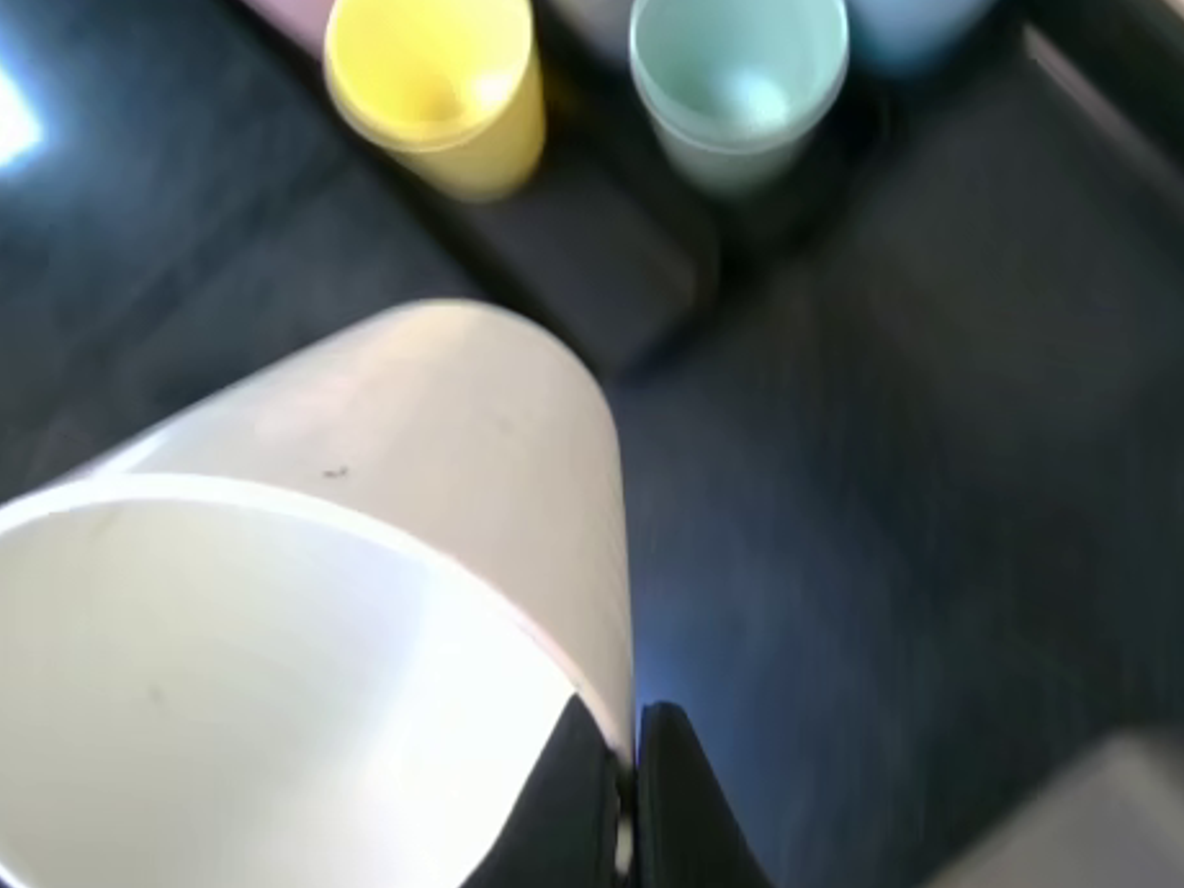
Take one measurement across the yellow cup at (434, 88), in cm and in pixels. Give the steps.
Physical size ≈ 7.3 cm
Endpoints: (330, 88), (539, 88)
Apparent size = 539 − 330 = 209 px
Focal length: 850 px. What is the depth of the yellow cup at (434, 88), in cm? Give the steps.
Distance = focal length × physical size ÷ apparent size = 850 × 7.3 ÷ 209 = 29.7 cm
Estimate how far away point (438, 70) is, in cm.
33.6
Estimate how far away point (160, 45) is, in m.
0.41
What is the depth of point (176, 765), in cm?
9.9
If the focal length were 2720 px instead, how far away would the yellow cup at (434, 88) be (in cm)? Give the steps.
Distance = focal length × physical size ÷ apparent size = 2720 × 7.3 ÷ 209 = 95.0 cm
